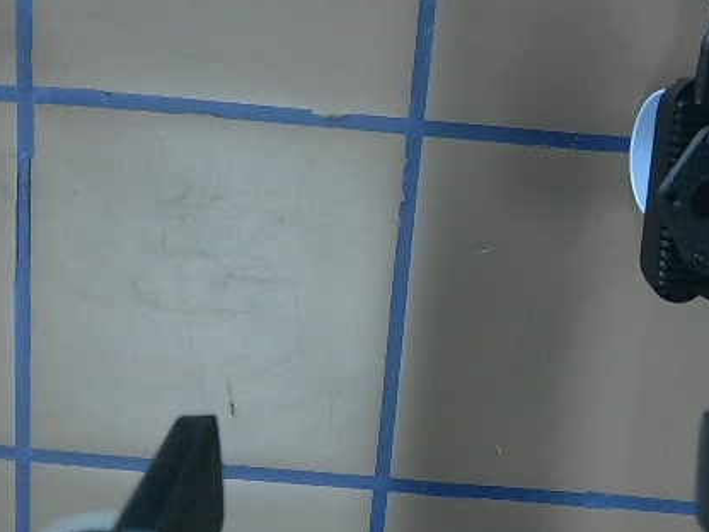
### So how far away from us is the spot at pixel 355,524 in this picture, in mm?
544 mm.

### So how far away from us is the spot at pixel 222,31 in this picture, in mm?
480 mm.

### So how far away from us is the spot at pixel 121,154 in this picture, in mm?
500 mm.

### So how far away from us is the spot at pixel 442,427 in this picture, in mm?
526 mm.

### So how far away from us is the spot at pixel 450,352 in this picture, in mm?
514 mm.

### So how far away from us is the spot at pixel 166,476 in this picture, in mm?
123 mm.

